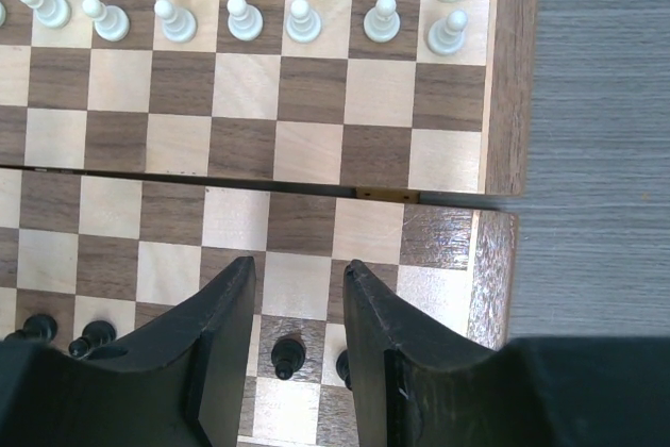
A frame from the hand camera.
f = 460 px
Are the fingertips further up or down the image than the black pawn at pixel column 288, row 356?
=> up
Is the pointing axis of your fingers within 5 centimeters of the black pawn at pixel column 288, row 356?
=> no
